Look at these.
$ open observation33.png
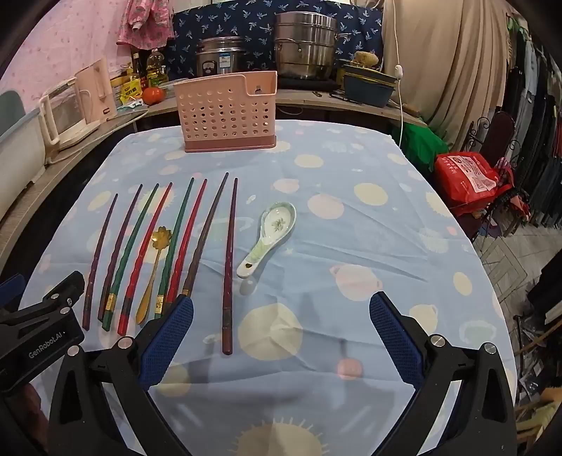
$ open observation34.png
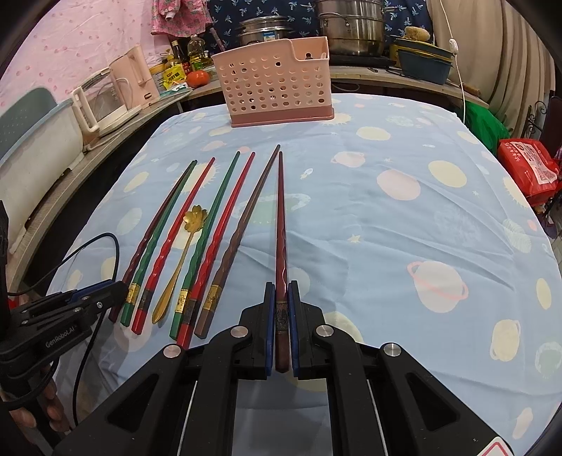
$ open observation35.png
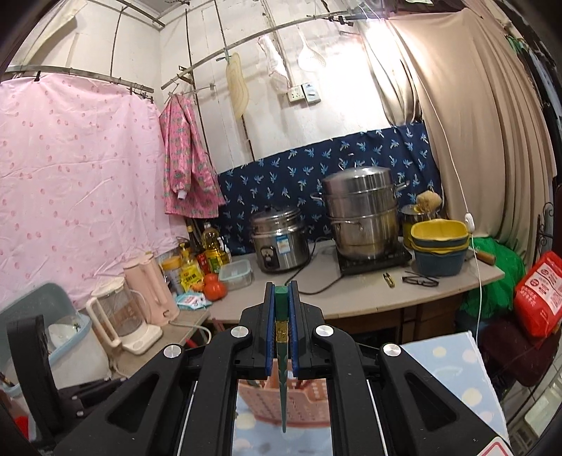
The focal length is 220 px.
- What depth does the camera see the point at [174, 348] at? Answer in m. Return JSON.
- {"estimate_m": 0.065}
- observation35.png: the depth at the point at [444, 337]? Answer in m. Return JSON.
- {"estimate_m": 0.376}
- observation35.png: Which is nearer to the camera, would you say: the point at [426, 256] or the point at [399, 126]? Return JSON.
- {"estimate": "point at [426, 256]"}
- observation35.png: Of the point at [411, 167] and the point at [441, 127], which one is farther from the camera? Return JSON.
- {"estimate": "point at [411, 167]"}
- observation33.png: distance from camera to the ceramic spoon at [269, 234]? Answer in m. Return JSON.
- {"estimate_m": 0.234}
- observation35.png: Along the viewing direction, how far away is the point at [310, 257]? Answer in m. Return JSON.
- {"estimate_m": 1.010}
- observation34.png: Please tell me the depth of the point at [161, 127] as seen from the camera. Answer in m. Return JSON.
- {"estimate_m": 0.455}
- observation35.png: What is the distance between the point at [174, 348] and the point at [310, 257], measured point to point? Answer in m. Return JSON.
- {"estimate_m": 0.962}
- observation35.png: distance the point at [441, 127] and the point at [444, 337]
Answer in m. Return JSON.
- {"estimate_m": 0.841}
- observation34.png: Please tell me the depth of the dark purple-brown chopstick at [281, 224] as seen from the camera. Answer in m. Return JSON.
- {"estimate_m": 0.176}
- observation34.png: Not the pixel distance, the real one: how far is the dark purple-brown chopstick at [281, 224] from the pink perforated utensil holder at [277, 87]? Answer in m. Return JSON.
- {"estimate_m": 0.246}
